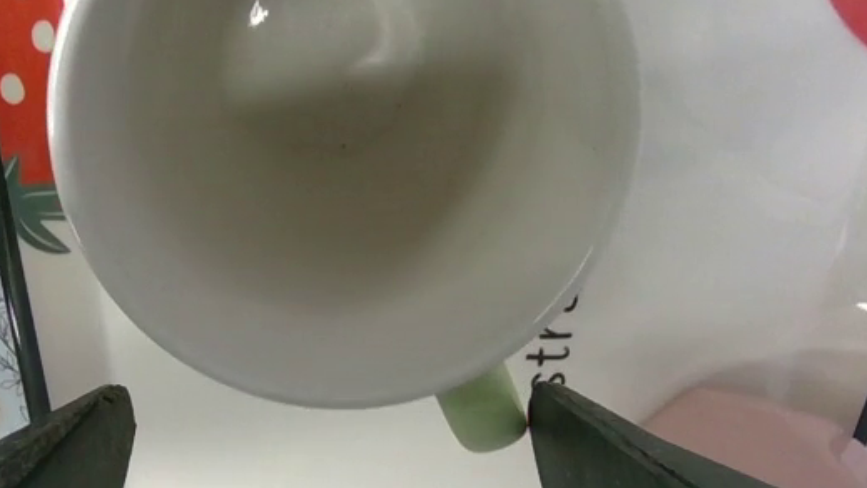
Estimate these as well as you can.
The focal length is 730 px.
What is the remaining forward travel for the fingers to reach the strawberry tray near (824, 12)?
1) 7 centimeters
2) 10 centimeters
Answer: 2)
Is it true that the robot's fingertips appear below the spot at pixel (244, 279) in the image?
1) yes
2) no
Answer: 1)
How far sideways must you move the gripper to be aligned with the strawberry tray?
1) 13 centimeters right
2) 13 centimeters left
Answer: 1)
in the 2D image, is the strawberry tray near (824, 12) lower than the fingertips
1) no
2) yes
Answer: 1)
